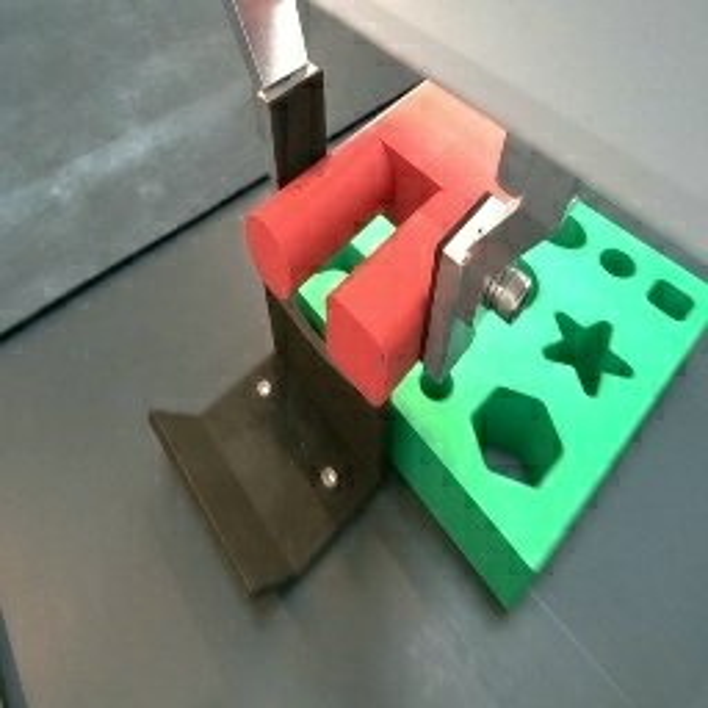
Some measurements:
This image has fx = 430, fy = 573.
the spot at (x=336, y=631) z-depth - 24.8 centimetres
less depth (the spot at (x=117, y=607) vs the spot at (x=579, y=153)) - the spot at (x=579, y=153)
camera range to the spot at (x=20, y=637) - 25.1 centimetres
